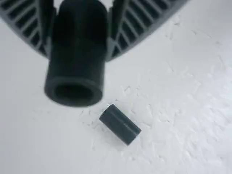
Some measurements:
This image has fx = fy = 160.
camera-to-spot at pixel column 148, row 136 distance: 29.3 cm
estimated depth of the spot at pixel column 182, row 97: 29.5 cm
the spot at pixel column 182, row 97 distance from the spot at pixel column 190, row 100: 1.7 cm
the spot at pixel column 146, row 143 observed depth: 29.3 cm
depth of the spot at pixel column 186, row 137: 29.7 cm
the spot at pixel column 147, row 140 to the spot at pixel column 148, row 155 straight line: 2.6 cm
